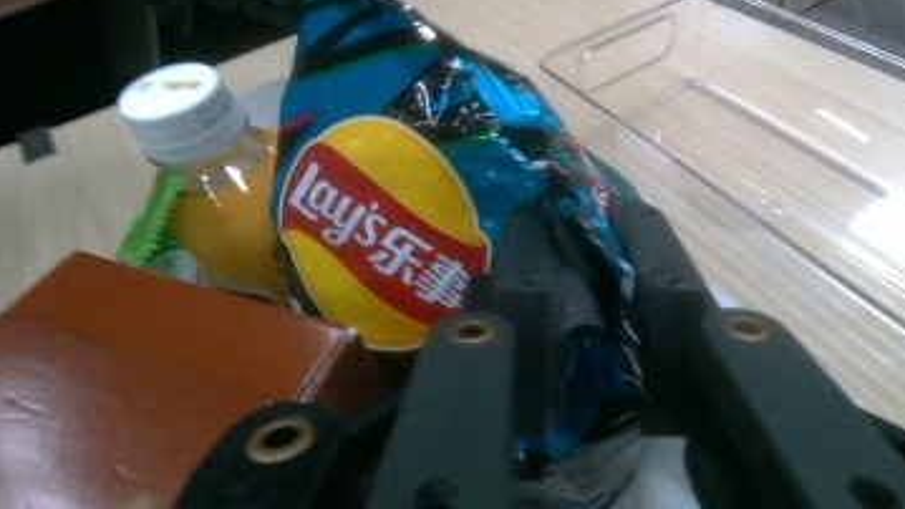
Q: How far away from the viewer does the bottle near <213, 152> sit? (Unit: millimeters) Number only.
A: 169
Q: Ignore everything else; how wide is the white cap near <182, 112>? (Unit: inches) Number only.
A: 1.2
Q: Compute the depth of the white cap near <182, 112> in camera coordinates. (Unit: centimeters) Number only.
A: 15.8
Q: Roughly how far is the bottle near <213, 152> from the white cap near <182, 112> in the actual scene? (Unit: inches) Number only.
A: 0.6
